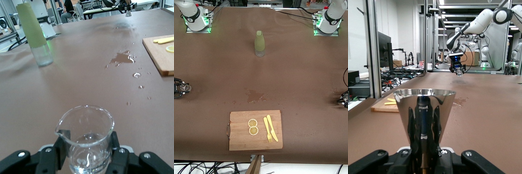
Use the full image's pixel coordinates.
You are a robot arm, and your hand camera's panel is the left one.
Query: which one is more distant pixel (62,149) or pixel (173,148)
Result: Pixel (173,148).
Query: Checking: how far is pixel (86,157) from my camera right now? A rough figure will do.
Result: Approximately 13 cm.
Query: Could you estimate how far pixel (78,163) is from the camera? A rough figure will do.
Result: Approximately 13 cm.
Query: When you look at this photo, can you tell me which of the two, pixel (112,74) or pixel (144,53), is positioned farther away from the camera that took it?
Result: Pixel (144,53).
